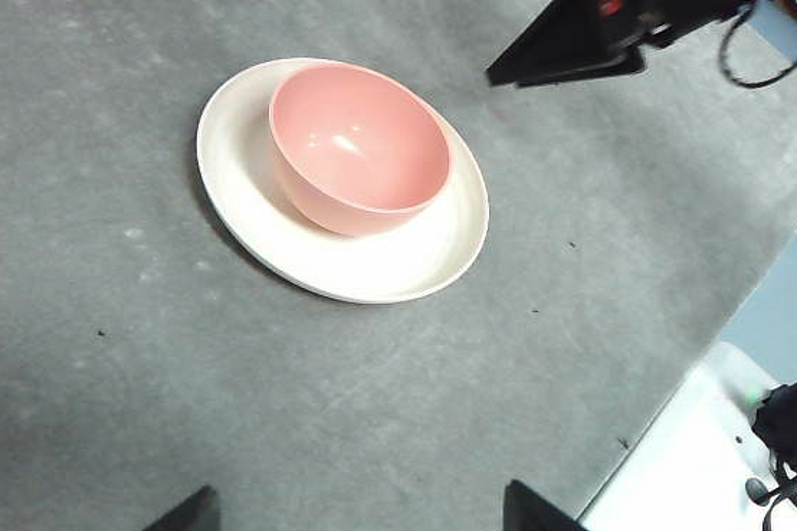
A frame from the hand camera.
Question: State whether the fingertips appear to the right or left of the white plate at (x=400, y=265) in the image.
Answer: Left

Question: Which vertical direction in the image is the bowl at (x=361, y=151) from the white plate at (x=400, y=265)? Answer up or down.
Answer: Up

